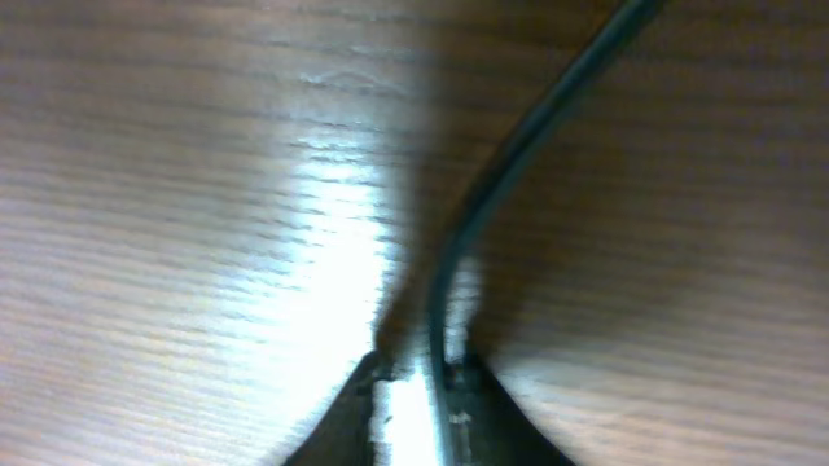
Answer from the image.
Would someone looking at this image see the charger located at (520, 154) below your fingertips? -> no
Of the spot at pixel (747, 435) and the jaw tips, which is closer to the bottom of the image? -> the spot at pixel (747, 435)
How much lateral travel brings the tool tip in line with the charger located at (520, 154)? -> right by 1.9 cm
